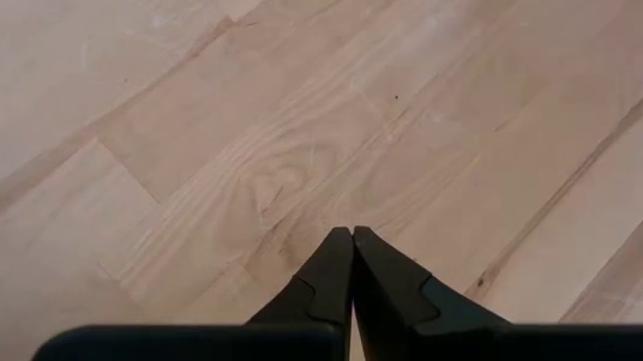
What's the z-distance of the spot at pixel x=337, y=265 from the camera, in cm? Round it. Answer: roughly 8 cm
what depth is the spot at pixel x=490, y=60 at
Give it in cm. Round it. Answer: roughly 22 cm
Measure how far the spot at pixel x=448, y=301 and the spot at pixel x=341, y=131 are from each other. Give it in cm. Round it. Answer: roughly 15 cm
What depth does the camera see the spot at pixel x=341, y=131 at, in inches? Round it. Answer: roughly 8 in
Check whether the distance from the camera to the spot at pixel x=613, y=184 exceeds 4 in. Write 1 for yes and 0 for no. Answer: 1
